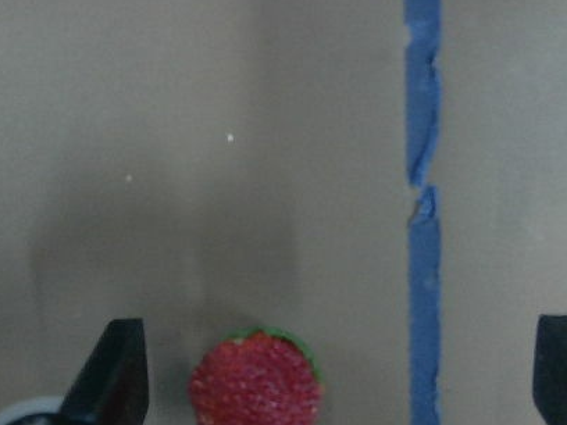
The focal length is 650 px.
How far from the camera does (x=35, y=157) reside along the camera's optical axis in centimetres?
14.4

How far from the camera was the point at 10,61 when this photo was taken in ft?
0.447

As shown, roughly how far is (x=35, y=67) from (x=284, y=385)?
0.303 ft

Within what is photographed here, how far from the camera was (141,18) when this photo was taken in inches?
5.51

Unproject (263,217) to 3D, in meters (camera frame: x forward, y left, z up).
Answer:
(0.162, 0.005, -0.001)

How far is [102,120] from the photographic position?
14.5 centimetres

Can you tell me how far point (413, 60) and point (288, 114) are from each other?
34 millimetres

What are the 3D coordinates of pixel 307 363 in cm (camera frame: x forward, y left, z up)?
(16.8, -0.6, -3.8)

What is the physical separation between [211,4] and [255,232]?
5.6 centimetres

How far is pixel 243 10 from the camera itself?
14.5cm

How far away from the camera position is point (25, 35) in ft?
0.444

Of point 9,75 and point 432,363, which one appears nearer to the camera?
point 9,75

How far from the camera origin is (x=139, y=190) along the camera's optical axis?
0.498 feet

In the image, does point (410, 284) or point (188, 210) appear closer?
point (188, 210)

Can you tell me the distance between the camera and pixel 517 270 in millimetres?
188

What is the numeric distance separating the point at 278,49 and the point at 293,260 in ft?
0.176

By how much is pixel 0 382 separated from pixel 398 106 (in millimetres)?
118

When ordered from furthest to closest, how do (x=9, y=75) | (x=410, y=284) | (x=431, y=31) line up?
(x=410, y=284), (x=431, y=31), (x=9, y=75)

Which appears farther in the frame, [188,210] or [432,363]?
[432,363]

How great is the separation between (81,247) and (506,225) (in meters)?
0.113

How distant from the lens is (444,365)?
19.1 centimetres

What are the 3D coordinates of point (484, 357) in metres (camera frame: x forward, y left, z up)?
(0.194, -0.060, -0.043)

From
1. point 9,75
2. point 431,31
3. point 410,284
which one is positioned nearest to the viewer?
point 9,75
